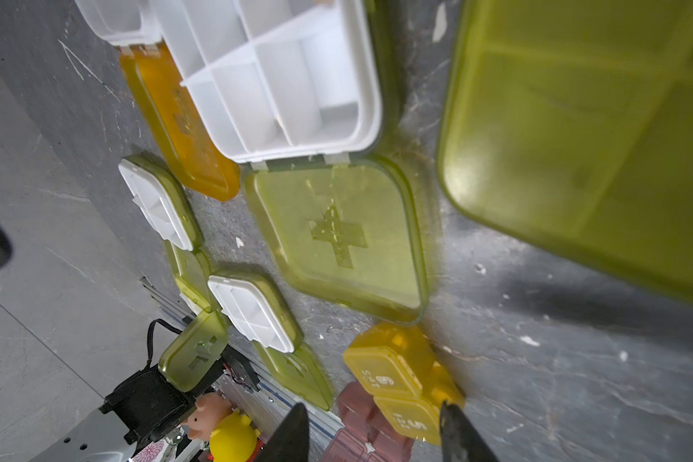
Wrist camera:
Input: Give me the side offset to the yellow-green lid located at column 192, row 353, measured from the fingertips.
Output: Just about 0.198 meters left.
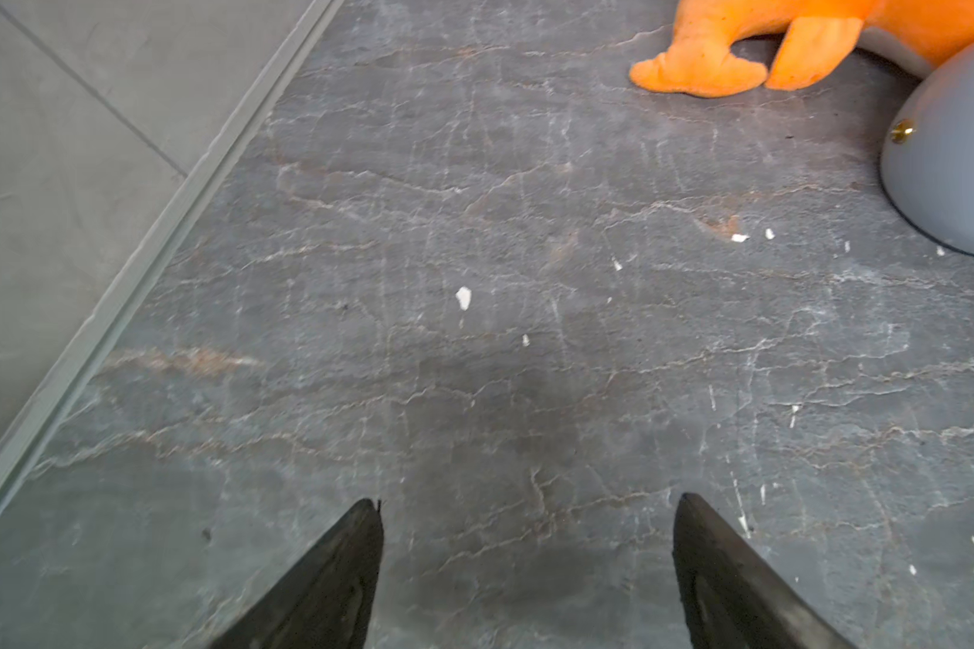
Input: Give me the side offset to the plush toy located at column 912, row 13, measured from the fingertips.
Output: Just about 0.184 meters right.
